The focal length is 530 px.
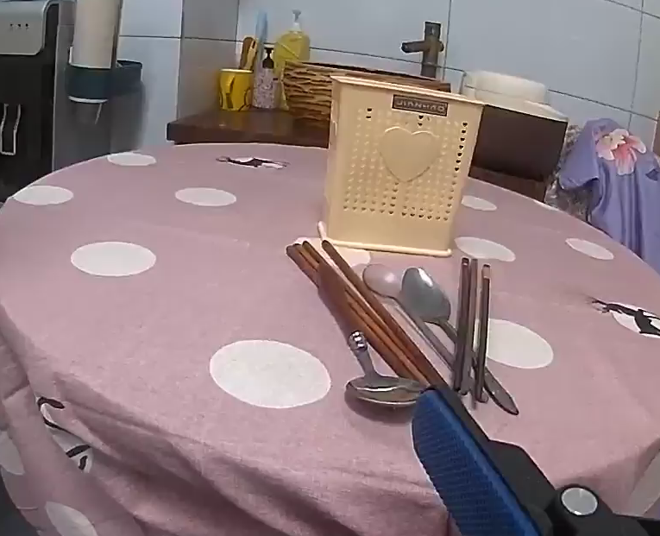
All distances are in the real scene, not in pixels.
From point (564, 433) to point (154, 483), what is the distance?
0.241 metres

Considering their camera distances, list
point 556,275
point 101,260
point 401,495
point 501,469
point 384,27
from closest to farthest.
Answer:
1. point 501,469
2. point 401,495
3. point 101,260
4. point 556,275
5. point 384,27

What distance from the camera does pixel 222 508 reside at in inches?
9.95

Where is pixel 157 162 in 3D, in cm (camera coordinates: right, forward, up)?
(-23.9, 70.3, 14.8)

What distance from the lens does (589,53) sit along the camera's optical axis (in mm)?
1294

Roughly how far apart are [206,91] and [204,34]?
149 millimetres

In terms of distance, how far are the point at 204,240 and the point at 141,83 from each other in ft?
2.551

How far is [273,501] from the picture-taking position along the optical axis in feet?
0.768

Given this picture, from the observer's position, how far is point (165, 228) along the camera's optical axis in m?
0.483

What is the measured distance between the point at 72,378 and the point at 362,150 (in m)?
0.319

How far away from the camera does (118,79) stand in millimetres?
920

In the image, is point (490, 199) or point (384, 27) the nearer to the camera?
point (490, 199)

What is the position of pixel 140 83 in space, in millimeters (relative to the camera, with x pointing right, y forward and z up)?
(-412, 1076, 416)

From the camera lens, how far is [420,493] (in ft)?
0.761

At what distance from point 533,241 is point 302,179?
12.65 inches

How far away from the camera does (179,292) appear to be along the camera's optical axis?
37.5 centimetres

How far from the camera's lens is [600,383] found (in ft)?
1.124

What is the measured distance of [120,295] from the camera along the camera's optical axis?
353 mm

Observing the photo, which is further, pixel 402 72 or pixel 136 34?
pixel 402 72

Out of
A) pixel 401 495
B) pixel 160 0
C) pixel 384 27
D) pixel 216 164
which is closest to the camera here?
pixel 401 495

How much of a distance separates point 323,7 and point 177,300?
4.034 feet

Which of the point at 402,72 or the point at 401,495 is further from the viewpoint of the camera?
the point at 402,72

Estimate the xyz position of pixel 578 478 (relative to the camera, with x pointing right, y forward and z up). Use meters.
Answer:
(0.143, 0.254, -0.114)
